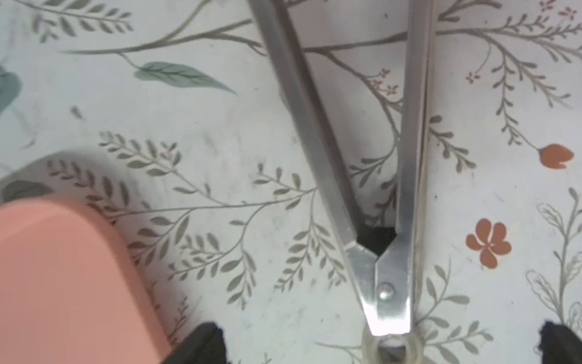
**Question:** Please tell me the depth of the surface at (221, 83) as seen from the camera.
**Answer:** ~0.170 m

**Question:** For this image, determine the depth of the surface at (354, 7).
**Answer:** ~0.149 m

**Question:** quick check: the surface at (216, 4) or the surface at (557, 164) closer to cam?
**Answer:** the surface at (557, 164)

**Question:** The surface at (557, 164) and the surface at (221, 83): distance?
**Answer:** ~0.134 m

